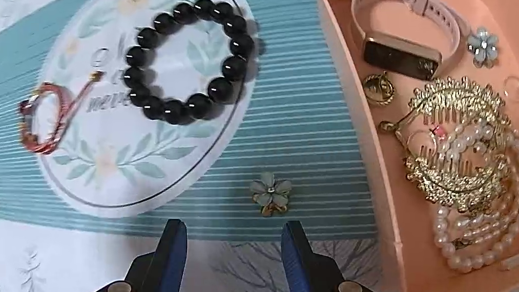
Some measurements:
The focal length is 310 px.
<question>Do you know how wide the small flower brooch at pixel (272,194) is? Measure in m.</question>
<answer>0.022 m</answer>
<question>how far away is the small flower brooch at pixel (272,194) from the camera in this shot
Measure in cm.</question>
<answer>16.7 cm</answer>
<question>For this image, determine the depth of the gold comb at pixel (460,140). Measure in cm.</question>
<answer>13.4 cm</answer>
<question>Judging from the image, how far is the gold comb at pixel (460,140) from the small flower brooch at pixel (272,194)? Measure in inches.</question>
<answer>4.3 in</answer>
